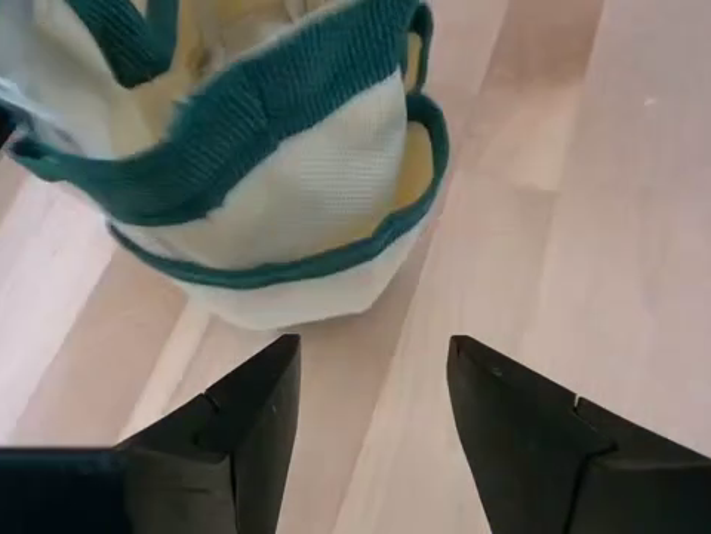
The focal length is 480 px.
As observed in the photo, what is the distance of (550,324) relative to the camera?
197 mm

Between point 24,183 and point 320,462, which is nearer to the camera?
point 320,462

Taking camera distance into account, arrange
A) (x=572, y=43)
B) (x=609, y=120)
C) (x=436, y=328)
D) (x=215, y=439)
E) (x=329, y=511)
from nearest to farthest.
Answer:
(x=215, y=439)
(x=329, y=511)
(x=436, y=328)
(x=609, y=120)
(x=572, y=43)

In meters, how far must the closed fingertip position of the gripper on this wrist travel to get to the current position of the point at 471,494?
0.096

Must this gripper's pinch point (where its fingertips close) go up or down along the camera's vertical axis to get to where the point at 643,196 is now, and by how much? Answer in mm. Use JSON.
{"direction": "up", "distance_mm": 51}

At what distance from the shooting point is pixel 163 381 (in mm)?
196

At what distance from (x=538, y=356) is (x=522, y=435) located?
12.7 cm

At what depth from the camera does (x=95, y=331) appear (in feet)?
0.678

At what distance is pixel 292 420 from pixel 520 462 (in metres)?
0.041

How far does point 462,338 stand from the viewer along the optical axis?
0.105 metres

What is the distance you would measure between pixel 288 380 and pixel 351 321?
0.117 metres

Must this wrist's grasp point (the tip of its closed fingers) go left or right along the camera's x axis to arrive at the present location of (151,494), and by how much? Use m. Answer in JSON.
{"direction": "left", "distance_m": 0.020}

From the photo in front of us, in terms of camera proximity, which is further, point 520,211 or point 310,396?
point 520,211

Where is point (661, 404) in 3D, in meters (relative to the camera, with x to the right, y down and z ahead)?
(0.113, 0.051, 0.183)

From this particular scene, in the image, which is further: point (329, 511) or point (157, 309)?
point (157, 309)

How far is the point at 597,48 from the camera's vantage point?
9.99 inches

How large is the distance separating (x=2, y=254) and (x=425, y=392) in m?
0.213

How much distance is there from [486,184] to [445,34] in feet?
0.320

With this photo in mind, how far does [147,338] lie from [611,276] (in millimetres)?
198

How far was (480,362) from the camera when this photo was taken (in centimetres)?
9.0

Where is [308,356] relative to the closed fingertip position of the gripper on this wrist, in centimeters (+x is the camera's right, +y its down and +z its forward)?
(-2.3, 1.7, 8.7)

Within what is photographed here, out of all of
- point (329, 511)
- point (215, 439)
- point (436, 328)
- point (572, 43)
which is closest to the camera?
point (215, 439)

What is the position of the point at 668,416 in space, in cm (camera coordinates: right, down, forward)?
(11.5, 5.5, 18.1)

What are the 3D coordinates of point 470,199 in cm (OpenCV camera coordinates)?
(5.2, -3.1, 22.2)

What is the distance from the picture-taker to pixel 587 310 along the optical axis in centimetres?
19.8

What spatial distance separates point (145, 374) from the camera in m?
0.197

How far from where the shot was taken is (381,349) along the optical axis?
0.644ft
